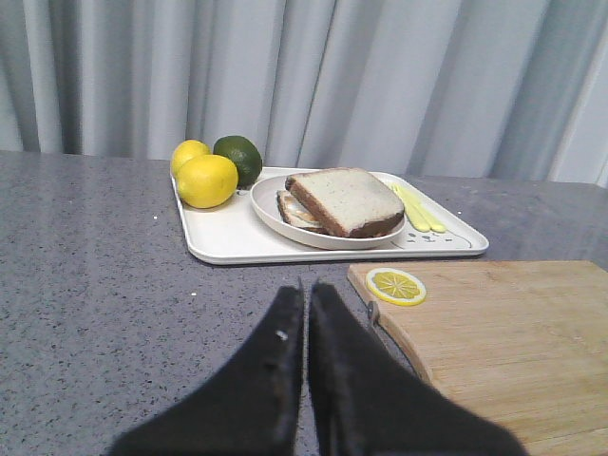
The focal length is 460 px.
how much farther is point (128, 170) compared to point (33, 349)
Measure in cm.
Point (128, 170) is farther by 32.7 cm.
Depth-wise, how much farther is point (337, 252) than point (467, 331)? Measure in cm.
By about 9.6 cm.
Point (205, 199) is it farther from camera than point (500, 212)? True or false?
false
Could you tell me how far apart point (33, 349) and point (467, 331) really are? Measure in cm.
Roughly 34.0 cm.
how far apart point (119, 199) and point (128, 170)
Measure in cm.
Close to 10.2 cm.
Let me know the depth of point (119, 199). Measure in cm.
About 56.2 cm from the camera.
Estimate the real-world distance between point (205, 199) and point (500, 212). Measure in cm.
Estimated: 47.3 cm.
